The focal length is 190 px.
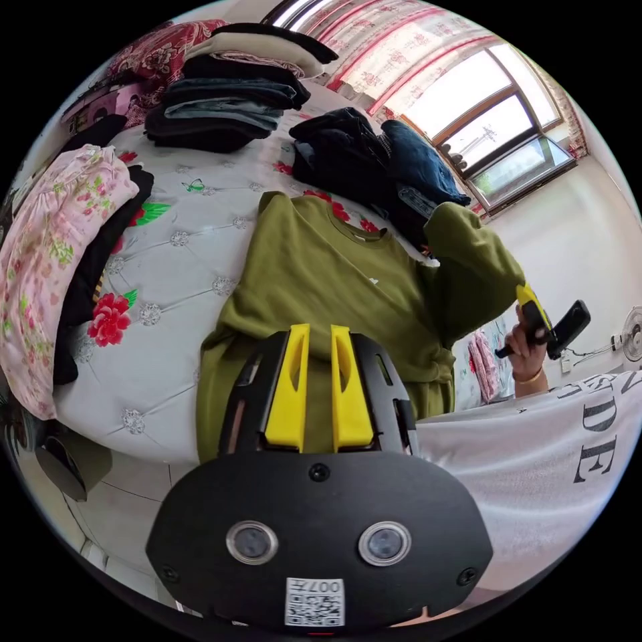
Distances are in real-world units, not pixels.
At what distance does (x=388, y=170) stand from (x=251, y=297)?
24.74 inches

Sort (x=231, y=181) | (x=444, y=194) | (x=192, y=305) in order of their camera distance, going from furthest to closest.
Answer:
(x=444, y=194)
(x=231, y=181)
(x=192, y=305)

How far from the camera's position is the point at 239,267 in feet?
1.050

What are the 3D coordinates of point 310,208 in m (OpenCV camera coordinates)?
(-0.034, -0.309, 0.439)

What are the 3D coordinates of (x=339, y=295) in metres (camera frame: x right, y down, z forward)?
(0.033, -0.066, 0.391)

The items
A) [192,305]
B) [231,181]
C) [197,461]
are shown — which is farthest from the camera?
[231,181]

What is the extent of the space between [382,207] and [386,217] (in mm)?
55

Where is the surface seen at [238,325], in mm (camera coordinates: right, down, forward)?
(-121, -2, 250)

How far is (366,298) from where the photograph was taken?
433 millimetres

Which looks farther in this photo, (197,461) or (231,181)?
(231,181)

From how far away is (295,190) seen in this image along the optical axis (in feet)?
1.559

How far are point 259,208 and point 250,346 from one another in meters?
0.319

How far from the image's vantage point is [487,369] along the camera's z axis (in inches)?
29.78

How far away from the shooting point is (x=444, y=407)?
0.487 meters

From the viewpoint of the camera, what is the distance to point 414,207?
0.592 meters

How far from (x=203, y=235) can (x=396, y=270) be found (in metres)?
0.527

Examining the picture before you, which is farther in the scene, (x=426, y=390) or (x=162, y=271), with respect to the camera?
(x=426, y=390)

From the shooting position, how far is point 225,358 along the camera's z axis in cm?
25.4

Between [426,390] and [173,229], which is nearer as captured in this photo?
[173,229]

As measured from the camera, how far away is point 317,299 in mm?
356

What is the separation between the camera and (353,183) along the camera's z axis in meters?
0.528

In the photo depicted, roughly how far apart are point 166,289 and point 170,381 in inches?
5.83

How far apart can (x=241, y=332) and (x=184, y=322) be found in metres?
0.095
